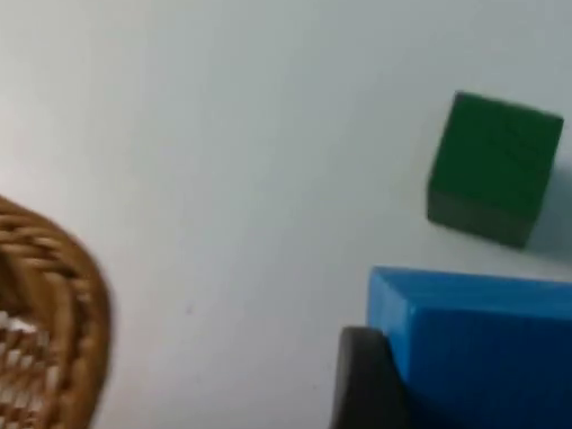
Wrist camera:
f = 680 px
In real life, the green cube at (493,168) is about 3 inches long.
